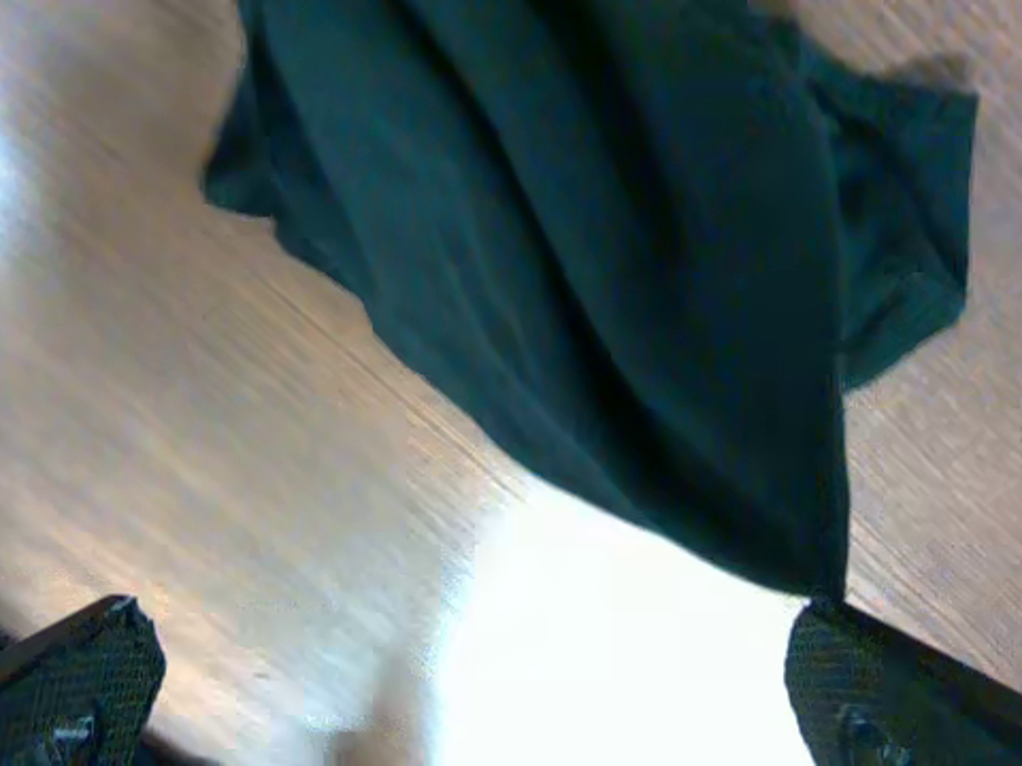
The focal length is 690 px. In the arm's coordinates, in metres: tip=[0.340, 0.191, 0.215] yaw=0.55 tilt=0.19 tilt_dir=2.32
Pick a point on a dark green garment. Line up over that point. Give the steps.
Dark green garment: at (629, 209)
Going straight down, the gripper lands at: (489, 349)
Error right in the image: about 0.055 m
Error up in the image: about 0.058 m
Image right, in the arm's axes = (cos(yaw), sin(yaw)) = (cos(0.55), sin(0.55)) = (0.853, 0.523)
Image up, in the arm's axes = (-sin(yaw), cos(yaw)) = (-0.523, 0.853)
Move = error right * image right + error up * image up = 0.055 * (0.853, 0.523) + 0.058 * (-0.523, 0.853) = (0.017, 0.078) m
Goal = tip + move = (0.340, 0.191) + (0.017, 0.078) = (0.357, 0.269) m
Length of the move = sqrt(0.017^2 + 0.078^2) = 0.080 m
Lined up to begin with (within 0.02 m)? 0.080 >= 0.02, so no
